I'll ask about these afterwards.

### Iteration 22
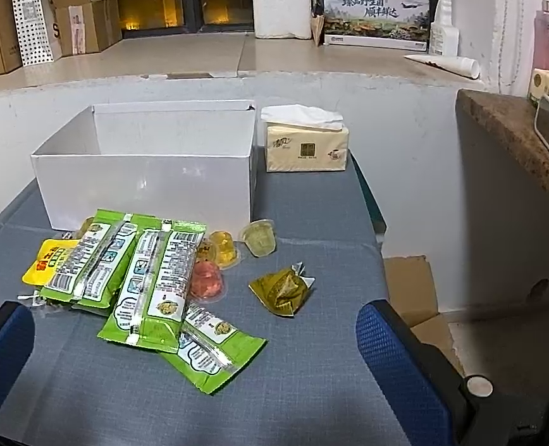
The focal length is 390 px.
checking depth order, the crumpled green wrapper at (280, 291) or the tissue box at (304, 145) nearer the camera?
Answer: The crumpled green wrapper
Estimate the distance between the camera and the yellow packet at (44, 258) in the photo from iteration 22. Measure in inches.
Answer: About 15.7 inches
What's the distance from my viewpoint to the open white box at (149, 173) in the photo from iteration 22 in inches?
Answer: About 17.2 inches

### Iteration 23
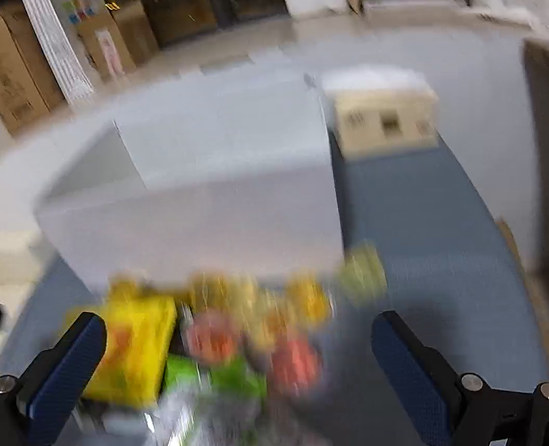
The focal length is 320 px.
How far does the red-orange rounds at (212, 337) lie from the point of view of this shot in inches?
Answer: About 8.5 inches
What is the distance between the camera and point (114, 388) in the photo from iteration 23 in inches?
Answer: About 7.5 inches

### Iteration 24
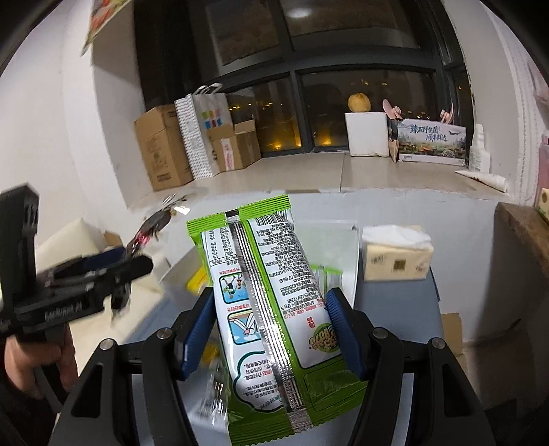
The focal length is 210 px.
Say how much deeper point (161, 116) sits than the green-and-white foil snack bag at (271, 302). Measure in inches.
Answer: About 23.6 inches
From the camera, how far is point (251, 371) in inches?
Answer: About 3.3 inches
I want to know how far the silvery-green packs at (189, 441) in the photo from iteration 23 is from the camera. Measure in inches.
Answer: About 6.1 inches
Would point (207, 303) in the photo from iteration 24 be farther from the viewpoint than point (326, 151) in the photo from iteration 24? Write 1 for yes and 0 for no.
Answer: 0
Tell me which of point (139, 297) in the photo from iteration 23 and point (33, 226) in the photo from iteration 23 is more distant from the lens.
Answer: Point (33, 226) in the photo from iteration 23
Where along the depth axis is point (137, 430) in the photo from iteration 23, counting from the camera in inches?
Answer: About 7.6 inches
